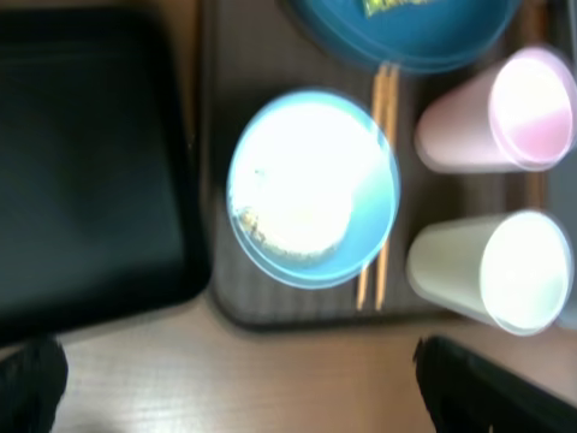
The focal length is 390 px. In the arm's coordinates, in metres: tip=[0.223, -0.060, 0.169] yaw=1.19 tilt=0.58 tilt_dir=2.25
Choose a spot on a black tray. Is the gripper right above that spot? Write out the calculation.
Black tray: at (28, 230)
Where the gripper would land: (155, 275)
Gap right in the image ~ -0.080 m
Gap up in the image ~ 0.030 m
Image right, in the arm's axes = (cos(yaw), sin(yaw)) = (cos(1.19), sin(1.19)) = (0.372, 0.928)
Image up, in the arm's axes = (-sin(yaw), cos(yaw)) = (-0.928, 0.372)
Move = gap right * image right + gap up * image up = -0.080 * (0.372, 0.928) + 0.030 * (-0.928, 0.372) = (-0.058, -0.063) m
New position = tip + move = (0.223, -0.060) + (-0.058, -0.063) = (0.165, -0.123) m
Length of the move = sqrt((-0.058)**2 + (-0.063)**2) = 0.086 m
Lined up (within 0.02 m)? 0.086 >= 0.02, so no
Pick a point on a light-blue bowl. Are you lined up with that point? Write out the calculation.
Light-blue bowl: at (338, 266)
Where the gripper would land: (155, 275)
Gap right in the image ~ 0.122 m
Gap up in the image ~ 0.008 m
Image right, in the arm's axes = (cos(yaw), sin(yaw)) = (cos(1.19), sin(1.19)) = (0.372, 0.928)
Image up, in the arm's axes = (-sin(yaw), cos(yaw)) = (-0.928, 0.372)
Move = gap right * image right + gap up * image up = 0.122 * (0.372, 0.928) + 0.008 * (-0.928, 0.372) = (0.038, 0.116) m
New position = tip + move = (0.223, -0.060) + (0.038, 0.116) = (0.261, 0.056) m
Length of the move = sqrt(0.038**2 + 0.116**2) = 0.122 m
Lined up (within 0.02 m)? 0.122 >= 0.02, so no
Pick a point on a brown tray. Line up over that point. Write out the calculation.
Brown tray: at (263, 60)
Where the gripper would land: (155, 275)
Gap right in the image ~ 0.077 m
Gap up in the image ~ 0.161 m
Image right, in the arm's axes = (cos(yaw), sin(yaw)) = (cos(1.19), sin(1.19)) = (0.372, 0.928)
Image up, in the arm's axes = (-sin(yaw), cos(yaw)) = (-0.928, 0.372)
Move = gap right * image right + gap up * image up = 0.077 * (0.372, 0.928) + 0.161 * (-0.928, 0.372) = (-0.121, 0.131) m
New position = tip + move = (0.223, -0.060) + (-0.121, 0.131) = (0.102, 0.071) m
Length of the move = sqrt((-0.121)**2 + 0.131**2) = 0.178 m
Already lined up (within 0.02 m)? 0.178 >= 0.02, so no
